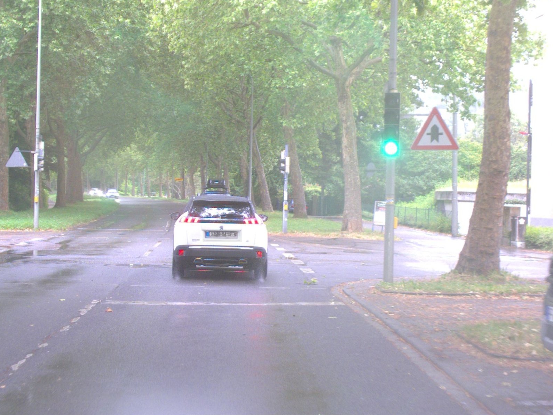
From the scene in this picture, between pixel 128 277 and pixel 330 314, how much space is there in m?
7.02

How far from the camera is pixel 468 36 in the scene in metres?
38.6

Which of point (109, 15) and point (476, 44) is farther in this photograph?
point (109, 15)

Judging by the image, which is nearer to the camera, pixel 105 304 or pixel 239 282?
pixel 105 304

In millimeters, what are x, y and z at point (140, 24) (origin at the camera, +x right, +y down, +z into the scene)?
(-5515, -7357, 48319)

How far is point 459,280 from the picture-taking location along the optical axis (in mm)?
21197

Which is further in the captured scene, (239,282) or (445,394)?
(239,282)

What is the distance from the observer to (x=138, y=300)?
17390mm

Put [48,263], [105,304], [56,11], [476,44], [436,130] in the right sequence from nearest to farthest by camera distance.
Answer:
[105,304]
[436,130]
[48,263]
[476,44]
[56,11]

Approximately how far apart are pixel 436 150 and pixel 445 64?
2072 centimetres

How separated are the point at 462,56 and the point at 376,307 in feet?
73.5

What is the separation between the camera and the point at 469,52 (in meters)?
38.4

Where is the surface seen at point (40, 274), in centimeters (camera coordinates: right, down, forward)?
(-437, 123, 2210)

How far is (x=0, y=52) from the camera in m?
46.7

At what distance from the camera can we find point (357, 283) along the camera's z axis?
22258 millimetres

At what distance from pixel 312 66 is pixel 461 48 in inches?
522

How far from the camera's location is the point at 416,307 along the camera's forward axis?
16.4m

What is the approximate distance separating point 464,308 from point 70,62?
3433cm

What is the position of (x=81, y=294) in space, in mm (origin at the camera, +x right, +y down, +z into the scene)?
(-3027, 1332, 18506)

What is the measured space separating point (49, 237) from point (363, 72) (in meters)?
13.8

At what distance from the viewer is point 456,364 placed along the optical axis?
10.8 m

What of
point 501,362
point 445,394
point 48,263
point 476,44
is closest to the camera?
point 445,394

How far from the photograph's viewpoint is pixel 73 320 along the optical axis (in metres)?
14.3
